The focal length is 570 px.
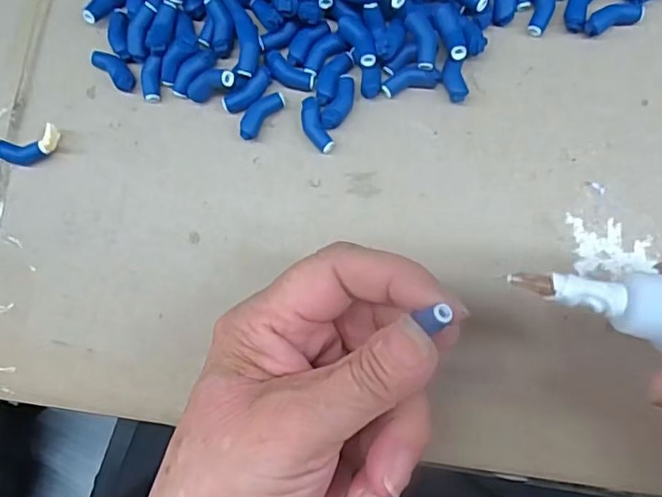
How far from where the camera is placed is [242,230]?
0.793 ft

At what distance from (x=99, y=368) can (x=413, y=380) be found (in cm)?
14.4

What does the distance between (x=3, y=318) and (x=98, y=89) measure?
4.34 inches

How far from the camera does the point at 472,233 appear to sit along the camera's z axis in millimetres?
231

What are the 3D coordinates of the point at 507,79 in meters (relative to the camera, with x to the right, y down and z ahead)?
(0.076, -0.072, 0.242)

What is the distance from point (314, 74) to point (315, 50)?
0.011m

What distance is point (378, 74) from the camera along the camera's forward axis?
9.53 inches

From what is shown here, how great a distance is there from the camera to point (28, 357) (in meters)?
0.251

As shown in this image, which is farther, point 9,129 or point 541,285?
point 9,129

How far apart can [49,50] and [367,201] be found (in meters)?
0.165

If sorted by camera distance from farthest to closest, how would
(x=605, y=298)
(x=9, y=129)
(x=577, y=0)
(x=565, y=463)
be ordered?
(x=9, y=129), (x=577, y=0), (x=565, y=463), (x=605, y=298)

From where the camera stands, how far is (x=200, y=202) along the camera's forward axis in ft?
0.804

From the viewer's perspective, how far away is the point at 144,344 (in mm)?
242

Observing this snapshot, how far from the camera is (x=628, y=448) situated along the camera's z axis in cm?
20.9

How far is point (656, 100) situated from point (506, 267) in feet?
0.308

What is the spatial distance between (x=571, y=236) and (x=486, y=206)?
1.40 inches

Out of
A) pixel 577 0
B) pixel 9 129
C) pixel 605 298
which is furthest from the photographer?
pixel 9 129

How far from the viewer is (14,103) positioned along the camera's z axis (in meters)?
0.264

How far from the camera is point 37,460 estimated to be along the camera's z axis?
465 mm

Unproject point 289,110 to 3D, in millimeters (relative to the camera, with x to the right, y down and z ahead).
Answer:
(-18, -60, 246)

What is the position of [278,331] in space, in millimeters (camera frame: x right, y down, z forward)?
(-17, 27, 186)

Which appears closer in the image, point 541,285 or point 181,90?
point 541,285

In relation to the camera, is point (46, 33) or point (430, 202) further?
point (46, 33)
